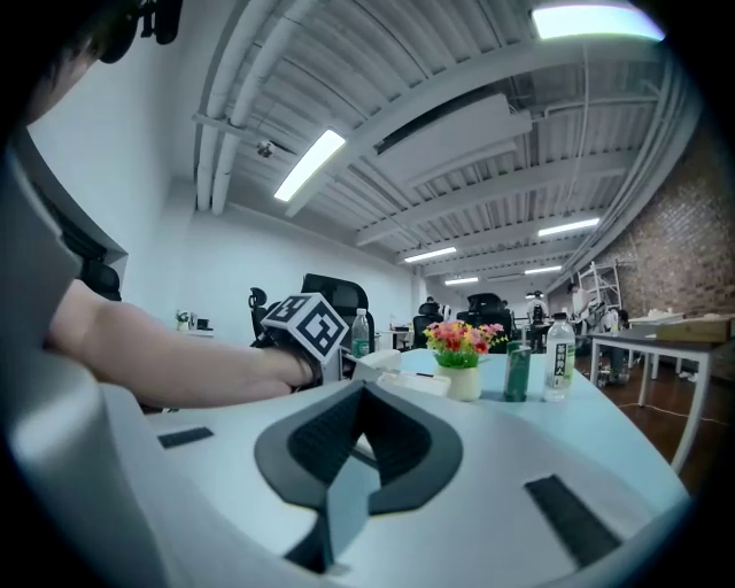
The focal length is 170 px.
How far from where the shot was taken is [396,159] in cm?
160.2

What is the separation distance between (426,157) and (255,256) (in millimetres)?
2680

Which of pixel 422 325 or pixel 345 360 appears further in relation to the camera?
pixel 422 325

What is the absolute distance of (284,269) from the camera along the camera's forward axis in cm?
269.4

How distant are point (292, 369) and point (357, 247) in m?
3.789

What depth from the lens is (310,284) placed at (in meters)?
0.647

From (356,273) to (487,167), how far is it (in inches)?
118.14

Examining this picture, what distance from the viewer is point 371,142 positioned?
139.1 cm

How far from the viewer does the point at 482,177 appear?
201.1 centimetres

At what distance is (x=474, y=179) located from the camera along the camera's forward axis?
2.090 m

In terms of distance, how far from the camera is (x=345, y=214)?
3.179 m

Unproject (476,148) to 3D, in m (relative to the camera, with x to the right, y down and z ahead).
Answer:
(1.119, -1.493, 1.324)

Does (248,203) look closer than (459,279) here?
Yes

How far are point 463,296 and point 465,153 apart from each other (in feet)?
12.966

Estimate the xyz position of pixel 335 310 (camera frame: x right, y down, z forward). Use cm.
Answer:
(-13.9, 8.0, 73.0)

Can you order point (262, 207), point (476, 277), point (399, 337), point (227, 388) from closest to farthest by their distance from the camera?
1. point (227, 388)
2. point (262, 207)
3. point (399, 337)
4. point (476, 277)

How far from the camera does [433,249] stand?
4.034m

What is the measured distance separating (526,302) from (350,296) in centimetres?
512.2

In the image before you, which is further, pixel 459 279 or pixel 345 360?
pixel 459 279

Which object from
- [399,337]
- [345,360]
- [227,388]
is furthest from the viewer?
[399,337]

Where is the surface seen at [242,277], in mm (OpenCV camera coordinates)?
(-1864, -218, 2249)

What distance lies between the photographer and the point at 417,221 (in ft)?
9.305

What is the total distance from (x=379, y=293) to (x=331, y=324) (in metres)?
3.942
